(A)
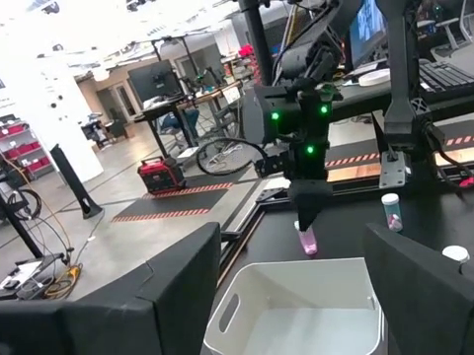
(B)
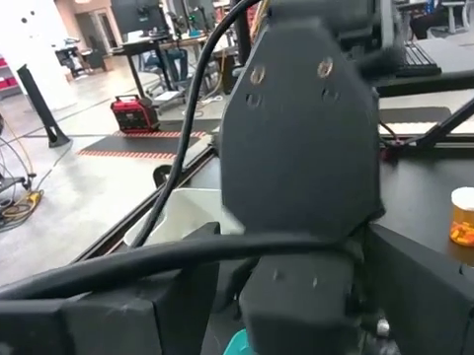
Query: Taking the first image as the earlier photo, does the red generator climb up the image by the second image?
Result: Yes
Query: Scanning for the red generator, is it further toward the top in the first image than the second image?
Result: No
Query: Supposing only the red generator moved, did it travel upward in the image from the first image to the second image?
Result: Yes
